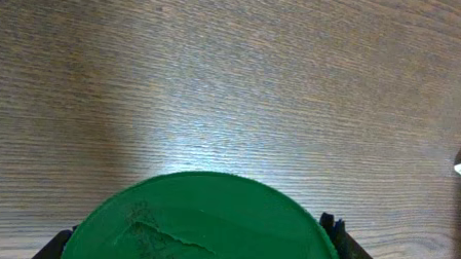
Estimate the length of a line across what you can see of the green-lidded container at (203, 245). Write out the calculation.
Real size ≈ 6.0 cm
Edges: (67, 244), (332, 244)
Size in pixels = 332 - 67 = 265 px
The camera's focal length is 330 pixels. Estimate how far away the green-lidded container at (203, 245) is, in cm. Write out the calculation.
Distance from the camera = focal length × real size / size in pixels = 330 × 6.0 / 265 = 7.5 cm
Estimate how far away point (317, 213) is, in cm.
21.8
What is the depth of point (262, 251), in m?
0.07
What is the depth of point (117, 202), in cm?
7.9
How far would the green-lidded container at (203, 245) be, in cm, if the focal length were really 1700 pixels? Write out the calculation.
Distance from the camera = focal length × real size / size in pixels = 1700 × 6.0 / 265 = 38.5 cm
